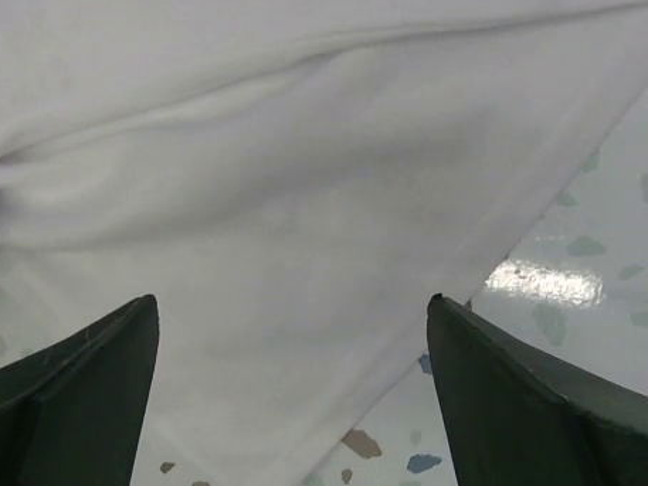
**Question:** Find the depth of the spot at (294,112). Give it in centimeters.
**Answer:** Close to 22.9 cm.

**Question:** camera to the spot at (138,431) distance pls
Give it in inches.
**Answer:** Around 5.1 in.

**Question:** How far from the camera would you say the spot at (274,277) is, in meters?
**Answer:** I'd say 0.248 m.

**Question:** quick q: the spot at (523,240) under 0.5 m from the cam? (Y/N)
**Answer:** Y.

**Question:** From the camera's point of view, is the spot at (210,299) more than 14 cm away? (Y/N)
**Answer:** Y.

